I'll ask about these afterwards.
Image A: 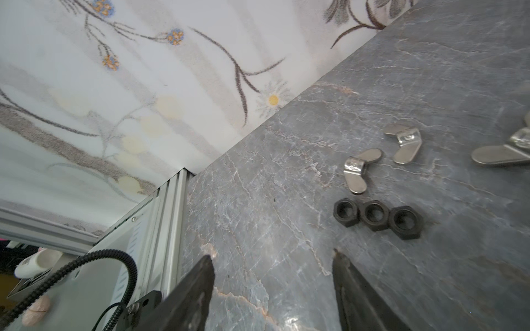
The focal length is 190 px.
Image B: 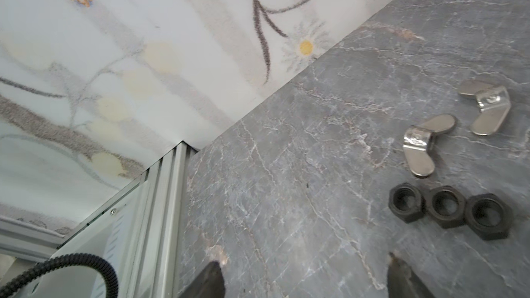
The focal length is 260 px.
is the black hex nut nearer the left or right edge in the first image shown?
Right.

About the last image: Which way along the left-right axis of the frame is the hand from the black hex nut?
Left.

